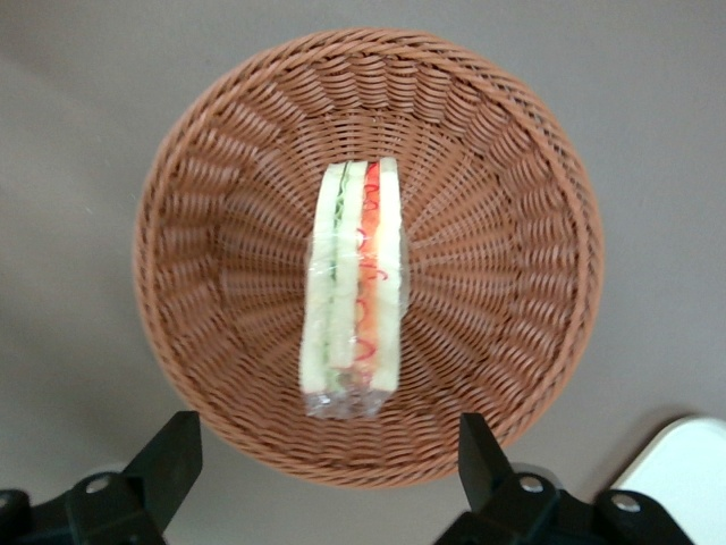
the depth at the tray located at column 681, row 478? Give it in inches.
14.0 inches
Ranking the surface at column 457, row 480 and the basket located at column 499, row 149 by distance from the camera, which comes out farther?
The surface at column 457, row 480
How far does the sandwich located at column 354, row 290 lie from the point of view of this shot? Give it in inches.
9.0 inches
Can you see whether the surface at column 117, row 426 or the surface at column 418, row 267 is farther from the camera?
The surface at column 117, row 426
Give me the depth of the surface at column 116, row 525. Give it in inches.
3.4 inches
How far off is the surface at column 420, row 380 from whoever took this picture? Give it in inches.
13.0 inches
